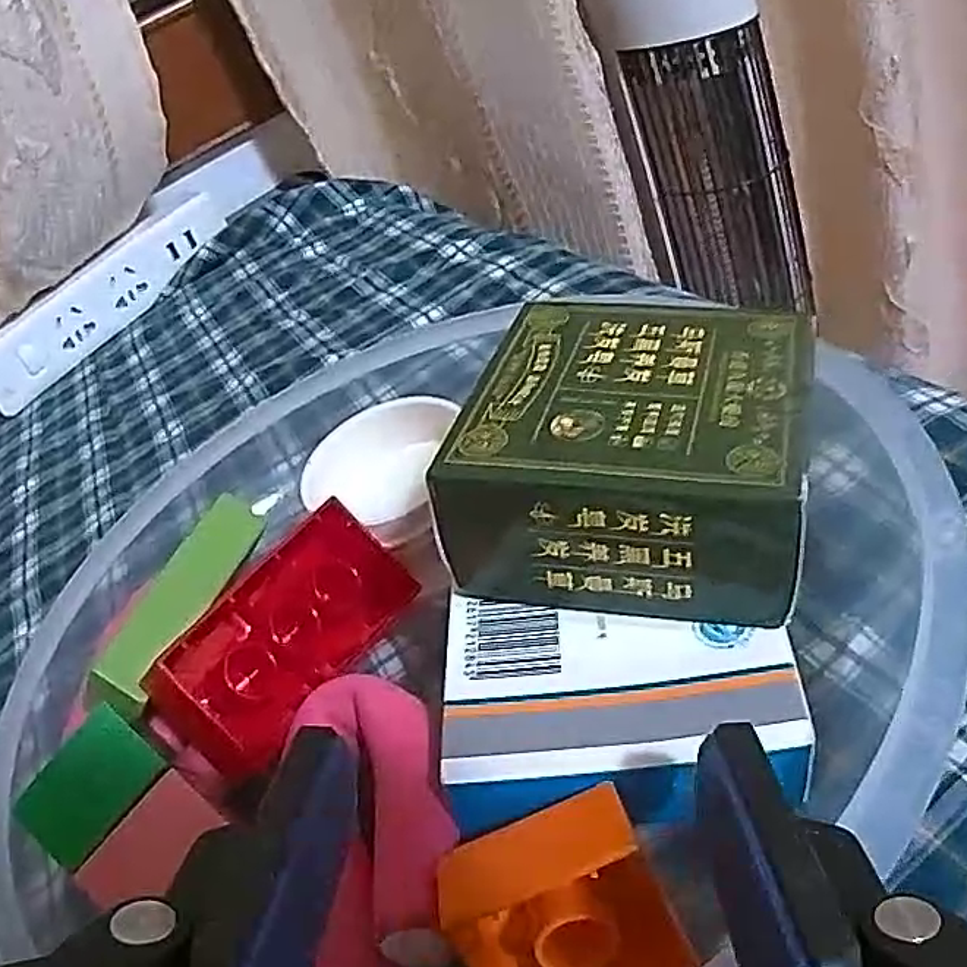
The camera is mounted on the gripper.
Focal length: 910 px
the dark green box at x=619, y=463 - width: 2.5 inches
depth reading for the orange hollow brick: 4.8 inches
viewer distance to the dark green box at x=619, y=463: 6.0 inches
